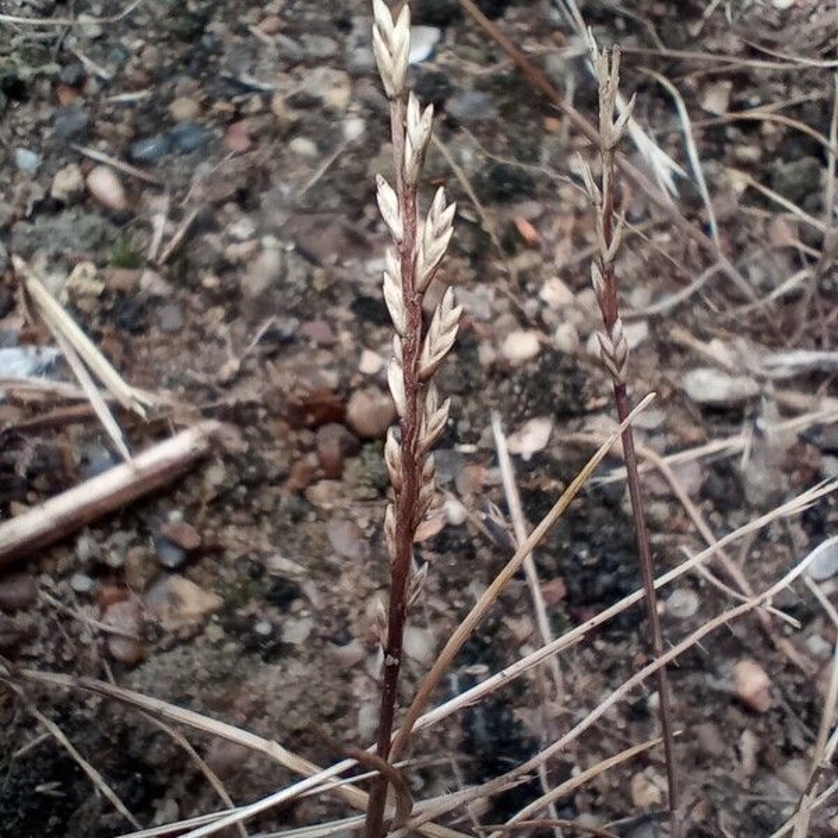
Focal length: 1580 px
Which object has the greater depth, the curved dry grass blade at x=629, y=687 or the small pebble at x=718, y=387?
The small pebble
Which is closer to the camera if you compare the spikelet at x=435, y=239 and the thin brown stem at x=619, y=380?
The spikelet
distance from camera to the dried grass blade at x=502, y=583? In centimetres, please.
Around 9.3 cm
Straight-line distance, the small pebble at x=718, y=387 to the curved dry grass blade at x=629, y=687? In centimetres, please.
Around 3.6 cm
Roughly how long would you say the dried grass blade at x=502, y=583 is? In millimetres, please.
Around 27 mm
